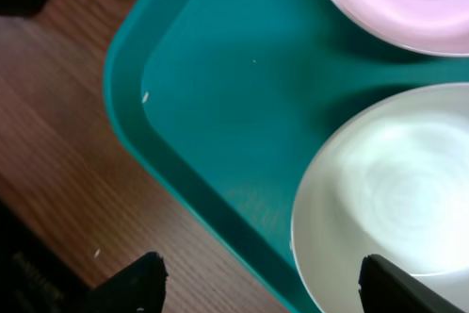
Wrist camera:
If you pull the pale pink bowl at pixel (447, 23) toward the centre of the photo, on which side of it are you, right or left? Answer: left
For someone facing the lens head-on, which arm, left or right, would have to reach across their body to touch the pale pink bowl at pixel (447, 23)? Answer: right
